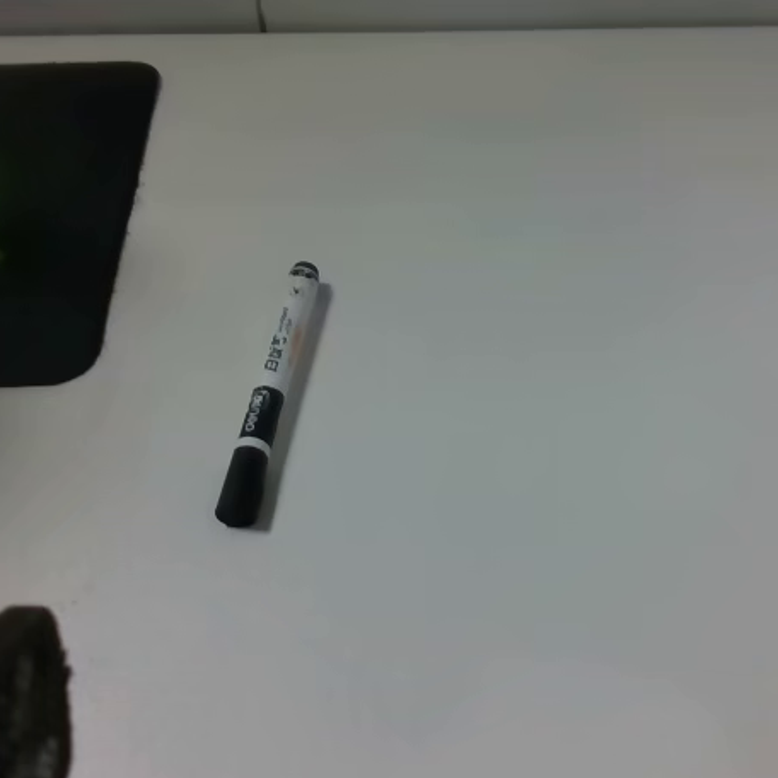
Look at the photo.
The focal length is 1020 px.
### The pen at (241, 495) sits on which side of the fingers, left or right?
left

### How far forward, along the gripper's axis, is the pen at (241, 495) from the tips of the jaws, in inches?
10.7

